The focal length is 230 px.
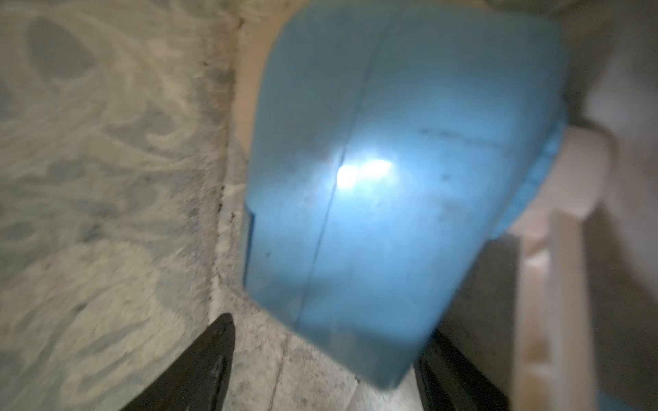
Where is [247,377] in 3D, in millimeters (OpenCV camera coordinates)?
(-56, 121, 170)

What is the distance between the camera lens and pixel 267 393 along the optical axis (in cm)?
17.1

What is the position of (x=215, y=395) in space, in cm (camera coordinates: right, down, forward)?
(-4.3, 7.1, 9.0)

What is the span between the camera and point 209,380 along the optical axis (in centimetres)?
8.7

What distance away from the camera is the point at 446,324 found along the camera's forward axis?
0.337 feet

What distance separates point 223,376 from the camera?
9.6cm

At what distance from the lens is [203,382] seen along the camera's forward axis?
0.268 feet

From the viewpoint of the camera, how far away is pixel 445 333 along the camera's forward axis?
102 millimetres

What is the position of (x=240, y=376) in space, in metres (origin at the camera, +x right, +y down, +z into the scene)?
(-0.063, 0.121, 0.171)

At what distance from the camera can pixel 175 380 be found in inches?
2.69

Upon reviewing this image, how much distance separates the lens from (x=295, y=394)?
6.50 inches

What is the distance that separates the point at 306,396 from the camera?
16.3 centimetres
